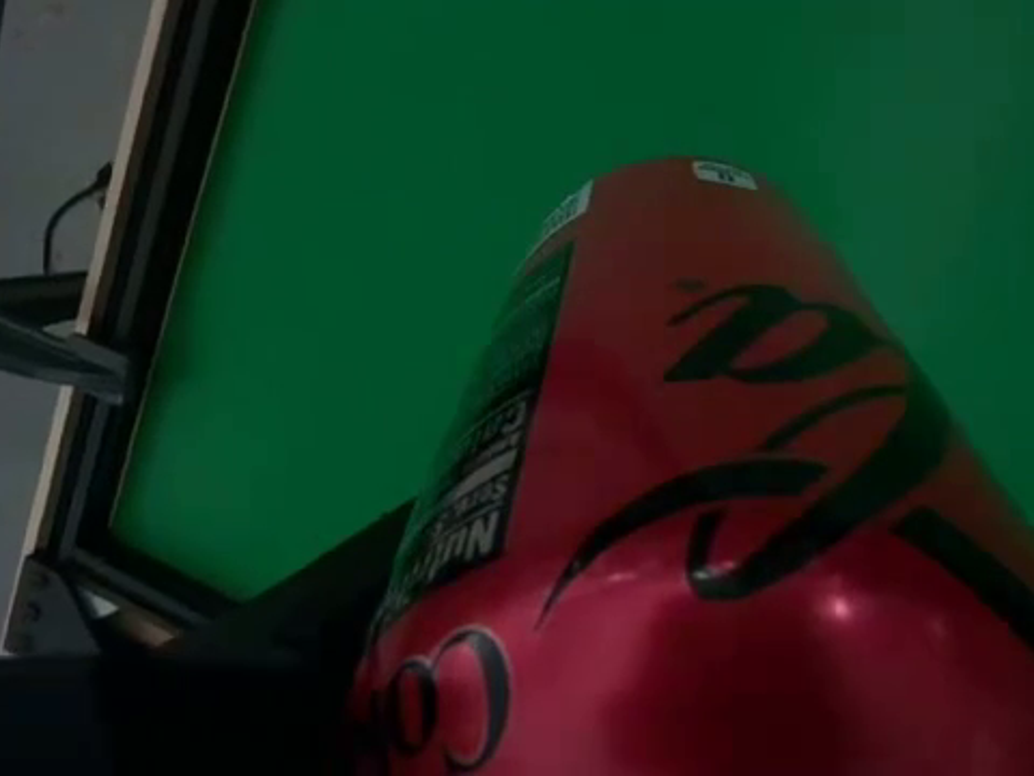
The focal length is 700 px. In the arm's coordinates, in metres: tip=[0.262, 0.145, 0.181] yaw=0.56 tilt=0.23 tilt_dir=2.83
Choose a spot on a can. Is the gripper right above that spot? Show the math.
Can: at (724, 475)
Going straight down, the gripper lands at: (664, 515)
Offset right in the image ~ 0.007 m
Offset up in the image ~ 0.021 m
Image right, in the arm's axes = (cos(yaw), sin(yaw)) = (cos(0.56), sin(0.56)) = (0.847, 0.531)
Image up, in the arm's axes = (-sin(yaw), cos(yaw)) = (-0.531, 0.847)
Move = offset right * image right + offset up * image up = 0.007 * (0.847, 0.531) + 0.021 * (-0.531, 0.847) = (-0.005, 0.022) m
Target = tip + move = (0.262, 0.145) + (-0.005, 0.022) = (0.257, 0.167) m
Length of the move = sqrt((-0.005)**2 + 0.022**2) = 0.023 m
Lined up (within 0.02 m)? 0.023 >= 0.02, so no
